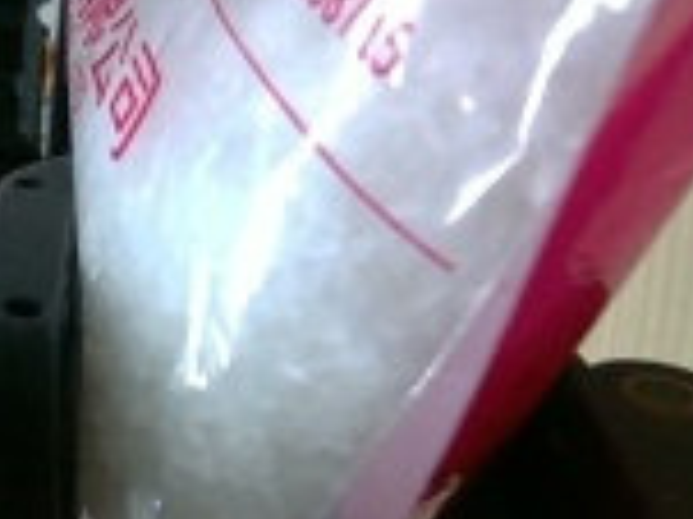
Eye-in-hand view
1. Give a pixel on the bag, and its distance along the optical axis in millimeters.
[378, 153], 67 millimetres
